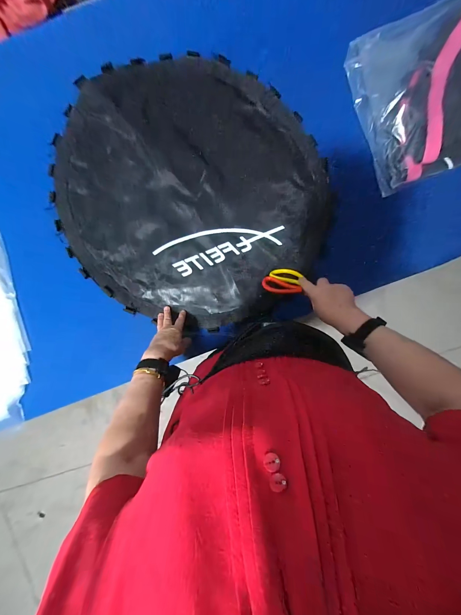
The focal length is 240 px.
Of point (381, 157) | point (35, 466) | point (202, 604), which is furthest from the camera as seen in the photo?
point (35, 466)

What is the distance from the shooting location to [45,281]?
2.702 feet

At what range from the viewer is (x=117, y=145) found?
70.0 cm

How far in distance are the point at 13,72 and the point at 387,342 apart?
48.57 inches

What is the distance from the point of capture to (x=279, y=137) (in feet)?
2.355

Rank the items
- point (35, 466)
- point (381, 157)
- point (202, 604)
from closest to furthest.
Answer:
point (202, 604)
point (381, 157)
point (35, 466)

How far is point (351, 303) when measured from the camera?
514 mm

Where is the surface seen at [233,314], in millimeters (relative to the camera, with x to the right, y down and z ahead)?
(8, 19, 710)

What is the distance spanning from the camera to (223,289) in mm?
711

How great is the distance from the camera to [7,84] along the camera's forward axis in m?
0.724

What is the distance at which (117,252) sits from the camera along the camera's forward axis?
2.351ft

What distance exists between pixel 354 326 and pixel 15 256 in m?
0.964

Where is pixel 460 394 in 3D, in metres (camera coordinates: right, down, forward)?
(0.322, 0.122, 0.341)

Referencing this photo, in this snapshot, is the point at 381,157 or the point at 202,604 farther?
the point at 381,157

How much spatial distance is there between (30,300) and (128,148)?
1.842 ft

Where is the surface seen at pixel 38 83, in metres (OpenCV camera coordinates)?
(-0.585, -0.682, 0.743)

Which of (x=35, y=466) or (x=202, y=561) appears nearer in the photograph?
(x=202, y=561)

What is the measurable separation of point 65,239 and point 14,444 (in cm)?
194.9

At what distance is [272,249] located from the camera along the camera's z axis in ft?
2.347

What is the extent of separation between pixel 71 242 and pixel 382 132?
0.928 meters

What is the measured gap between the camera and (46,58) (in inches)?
28.68

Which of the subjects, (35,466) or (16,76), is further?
(35,466)
